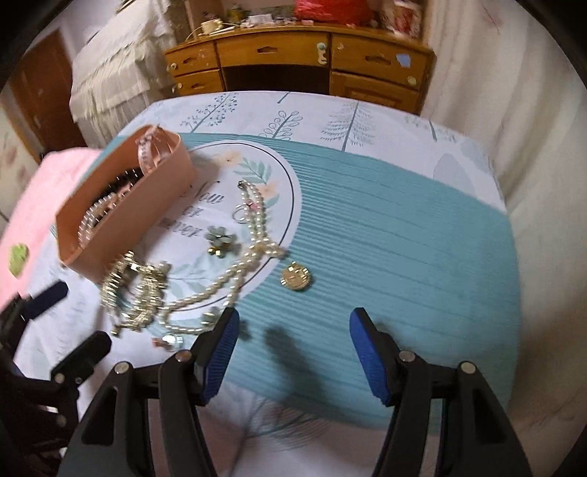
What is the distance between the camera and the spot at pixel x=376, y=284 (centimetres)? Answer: roughly 15.1 cm
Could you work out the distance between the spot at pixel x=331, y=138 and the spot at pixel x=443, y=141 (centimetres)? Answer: roughly 16.3 cm
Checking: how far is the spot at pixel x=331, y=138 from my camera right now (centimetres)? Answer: roughly 22.6 cm
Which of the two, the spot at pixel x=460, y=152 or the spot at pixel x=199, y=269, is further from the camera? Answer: the spot at pixel x=460, y=152
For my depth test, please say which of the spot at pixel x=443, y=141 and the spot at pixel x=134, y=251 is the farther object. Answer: the spot at pixel x=443, y=141
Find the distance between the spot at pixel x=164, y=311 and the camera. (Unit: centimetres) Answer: roughly 15.0 cm
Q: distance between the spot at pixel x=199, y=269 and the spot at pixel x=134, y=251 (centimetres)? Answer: roughly 8.2 cm
